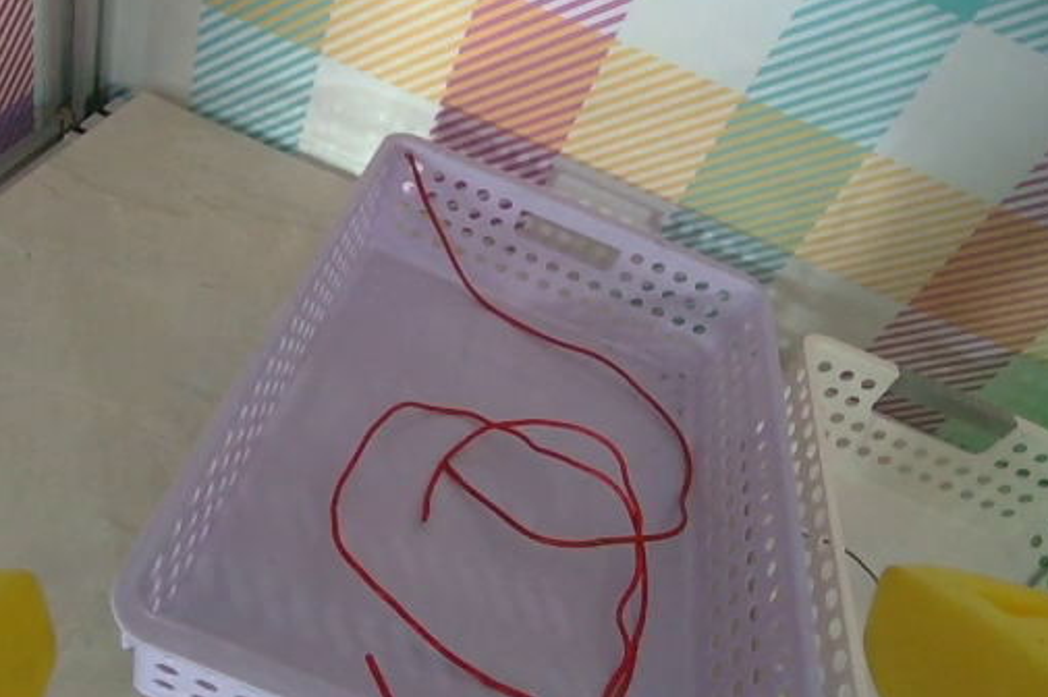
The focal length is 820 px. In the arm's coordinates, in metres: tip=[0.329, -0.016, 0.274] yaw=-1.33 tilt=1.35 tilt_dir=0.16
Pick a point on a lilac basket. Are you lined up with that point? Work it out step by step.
Lilac basket: at (247, 623)
Spot straight below the gripper: below the image
Gap right in the image ≈ -0.004 m
Gap up in the image ≈ 0.128 m
Image right, in the arm's axes = (cos(yaw), sin(yaw)) = (cos(-1.33), sin(-1.33)) = (0.238, -0.971)
Image up, in the arm's axes = (-sin(yaw), cos(yaw)) = (0.971, 0.238)
Move = gap right · image right + gap up · image up = -0.004 · (0.238, -0.971) + 0.128 · (0.971, 0.238) = (0.123, 0.034) m
Target = tip + move = (0.329, -0.016) + (0.123, 0.034) = (0.452, 0.018) m
Length of the move = √(0.123² + 0.034²) = 0.128 m
Lined up (within 0.02 m)? 0.128 ≥ 0.02, so no
